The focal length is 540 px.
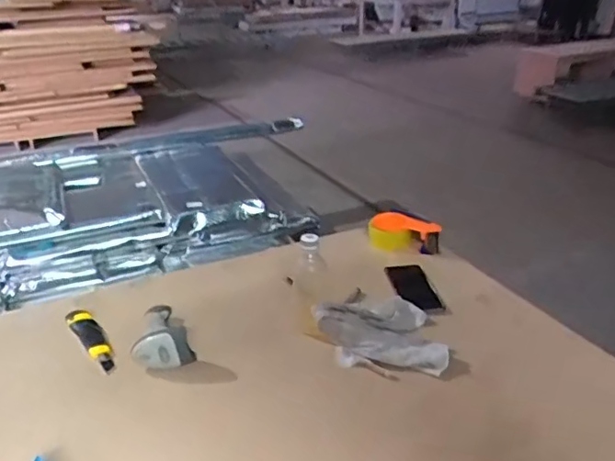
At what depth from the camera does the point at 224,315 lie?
0.995 metres

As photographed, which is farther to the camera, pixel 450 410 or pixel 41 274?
pixel 41 274

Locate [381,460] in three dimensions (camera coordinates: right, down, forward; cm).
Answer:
(9.7, 29.9, 70.2)

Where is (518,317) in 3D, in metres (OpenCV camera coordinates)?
(0.361, 0.148, 0.921)

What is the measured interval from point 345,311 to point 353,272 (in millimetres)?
187

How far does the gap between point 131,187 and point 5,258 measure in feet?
1.986

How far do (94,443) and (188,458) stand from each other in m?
0.133

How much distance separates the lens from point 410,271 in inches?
44.44

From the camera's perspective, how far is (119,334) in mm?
923

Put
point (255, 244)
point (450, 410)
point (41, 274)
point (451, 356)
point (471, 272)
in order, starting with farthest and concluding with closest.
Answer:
point (255, 244) → point (41, 274) → point (471, 272) → point (451, 356) → point (450, 410)

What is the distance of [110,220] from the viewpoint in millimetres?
2057

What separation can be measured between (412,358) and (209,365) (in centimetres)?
32.5

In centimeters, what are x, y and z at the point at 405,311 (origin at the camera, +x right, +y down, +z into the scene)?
(17.6, 14.6, 96.8)

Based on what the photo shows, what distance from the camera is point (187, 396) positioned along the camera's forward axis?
0.806 metres

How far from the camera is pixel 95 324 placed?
3.107ft

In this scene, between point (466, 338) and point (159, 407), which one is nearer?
point (159, 407)

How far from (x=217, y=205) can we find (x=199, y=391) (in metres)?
1.436

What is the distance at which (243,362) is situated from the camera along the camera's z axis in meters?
0.869

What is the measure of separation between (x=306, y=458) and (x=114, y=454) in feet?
0.823

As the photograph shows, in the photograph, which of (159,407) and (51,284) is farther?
(51,284)

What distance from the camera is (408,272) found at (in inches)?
44.31

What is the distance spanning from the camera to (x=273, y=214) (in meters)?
2.344

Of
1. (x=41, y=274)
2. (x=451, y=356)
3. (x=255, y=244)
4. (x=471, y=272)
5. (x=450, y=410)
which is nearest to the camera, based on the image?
(x=450, y=410)
